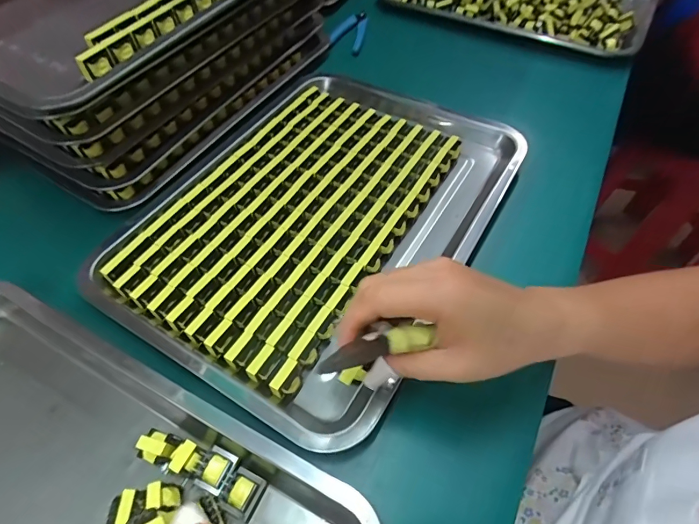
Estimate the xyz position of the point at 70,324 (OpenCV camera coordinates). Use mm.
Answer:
(-220, 49, 330)

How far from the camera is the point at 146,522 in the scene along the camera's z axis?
0.227 metres

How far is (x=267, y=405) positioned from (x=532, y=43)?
581 mm

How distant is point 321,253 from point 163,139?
0.745 feet

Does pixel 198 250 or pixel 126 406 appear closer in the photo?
pixel 126 406

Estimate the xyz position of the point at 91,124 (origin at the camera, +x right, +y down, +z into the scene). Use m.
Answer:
(-0.232, -0.123, 0.376)

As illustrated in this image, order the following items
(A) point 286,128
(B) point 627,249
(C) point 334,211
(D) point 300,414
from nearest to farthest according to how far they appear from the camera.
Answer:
1. (D) point 300,414
2. (C) point 334,211
3. (A) point 286,128
4. (B) point 627,249

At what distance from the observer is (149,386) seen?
0.969ft

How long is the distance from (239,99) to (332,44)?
7.54 inches

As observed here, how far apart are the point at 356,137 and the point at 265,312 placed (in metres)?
0.239

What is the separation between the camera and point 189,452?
0.265 metres

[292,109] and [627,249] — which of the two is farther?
[627,249]

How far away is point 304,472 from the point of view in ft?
0.853

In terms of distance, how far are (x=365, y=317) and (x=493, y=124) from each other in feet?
1.101

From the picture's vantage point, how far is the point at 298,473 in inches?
10.22

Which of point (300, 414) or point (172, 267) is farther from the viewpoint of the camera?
point (172, 267)

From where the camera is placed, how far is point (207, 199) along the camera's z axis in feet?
1.344

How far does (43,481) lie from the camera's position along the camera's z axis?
0.284m

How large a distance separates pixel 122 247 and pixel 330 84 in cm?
33.3

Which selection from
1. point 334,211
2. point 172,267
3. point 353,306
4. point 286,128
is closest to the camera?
point 353,306

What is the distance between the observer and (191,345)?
0.323 meters

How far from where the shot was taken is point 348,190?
41.1 centimetres

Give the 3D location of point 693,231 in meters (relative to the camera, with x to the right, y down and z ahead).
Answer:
(1.022, -0.090, 1.245)
